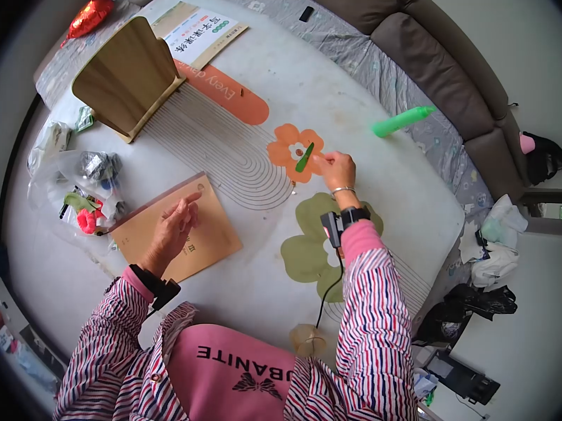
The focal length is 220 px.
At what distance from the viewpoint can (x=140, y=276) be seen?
31.3 centimetres

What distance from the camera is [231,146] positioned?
17.62 inches

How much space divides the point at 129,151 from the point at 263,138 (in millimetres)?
321

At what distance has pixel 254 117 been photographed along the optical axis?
0.45 meters

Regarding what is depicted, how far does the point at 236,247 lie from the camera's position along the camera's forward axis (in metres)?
0.47

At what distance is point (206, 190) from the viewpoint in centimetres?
43.3

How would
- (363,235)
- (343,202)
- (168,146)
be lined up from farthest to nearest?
(168,146), (343,202), (363,235)

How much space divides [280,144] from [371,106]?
0.957 feet

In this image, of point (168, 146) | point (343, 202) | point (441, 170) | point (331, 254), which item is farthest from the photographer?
point (441, 170)

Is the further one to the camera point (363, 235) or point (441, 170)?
point (441, 170)

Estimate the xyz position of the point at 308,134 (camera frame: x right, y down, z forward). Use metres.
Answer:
(0.061, -0.177, 0.477)

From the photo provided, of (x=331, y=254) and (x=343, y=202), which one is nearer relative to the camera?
(x=343, y=202)

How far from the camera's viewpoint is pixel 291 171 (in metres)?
0.47

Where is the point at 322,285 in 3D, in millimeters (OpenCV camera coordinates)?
(100, 185, 503)

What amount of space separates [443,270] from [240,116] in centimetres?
135.3

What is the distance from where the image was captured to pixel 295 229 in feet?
1.59

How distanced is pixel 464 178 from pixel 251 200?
1.41 m

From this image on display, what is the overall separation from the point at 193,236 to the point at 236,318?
0.723 ft

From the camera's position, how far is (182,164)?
1.403ft

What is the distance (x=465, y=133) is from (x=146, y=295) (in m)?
1.74

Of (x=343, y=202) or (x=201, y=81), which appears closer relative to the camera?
(x=343, y=202)

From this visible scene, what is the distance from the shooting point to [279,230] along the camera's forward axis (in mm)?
480

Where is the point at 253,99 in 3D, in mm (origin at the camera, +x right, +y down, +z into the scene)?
(-67, -254, 450)
